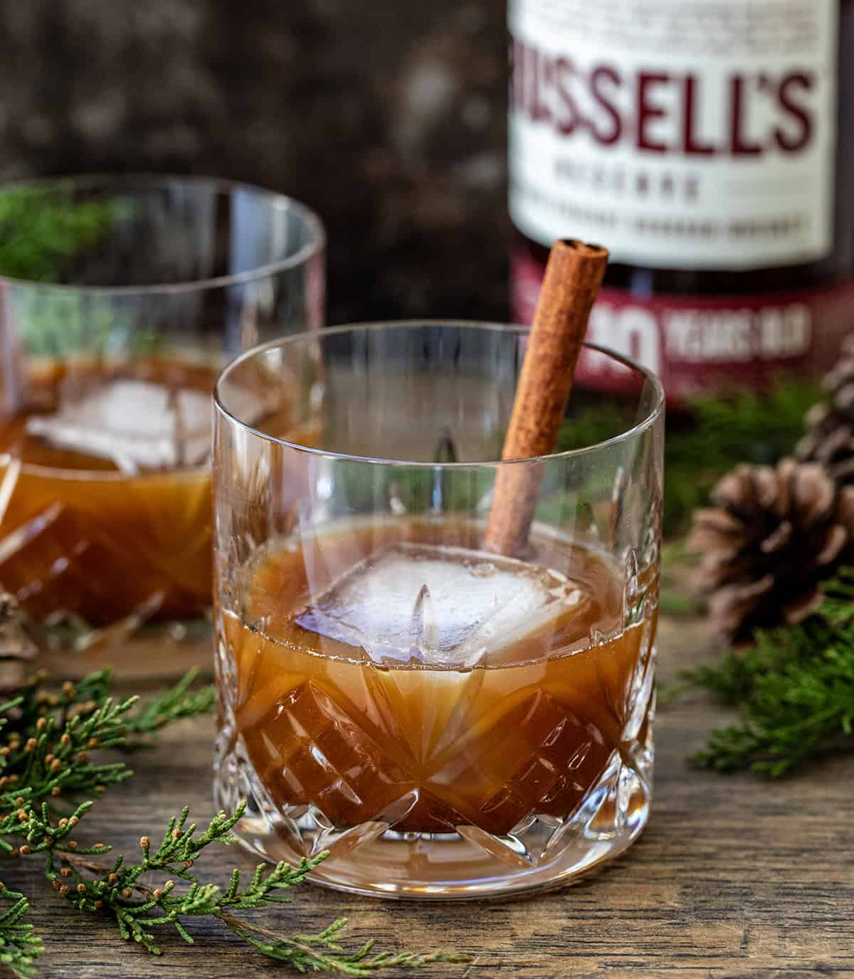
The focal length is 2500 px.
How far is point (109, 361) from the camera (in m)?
0.575
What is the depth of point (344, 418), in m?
0.538
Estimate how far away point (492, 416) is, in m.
0.522
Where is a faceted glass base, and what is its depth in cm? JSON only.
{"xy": [440, 853], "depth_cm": 46.3}
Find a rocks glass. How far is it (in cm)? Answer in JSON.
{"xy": [430, 620], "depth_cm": 45.8}
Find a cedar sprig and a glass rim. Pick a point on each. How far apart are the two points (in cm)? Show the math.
Cedar sprig: at (211, 900), depth ~ 44.5 cm
Glass rim: at (413, 463), depth ~ 44.7 cm
Offset in the image plane ~ 8.6 cm
Depth offset = 44.7 - 44.5 = 0.2 cm
Straight-line distance = sqrt(offset in the image plane**2 + depth offset**2) = sqrt(8.6**2 + 0.2**2) = 8.6 cm
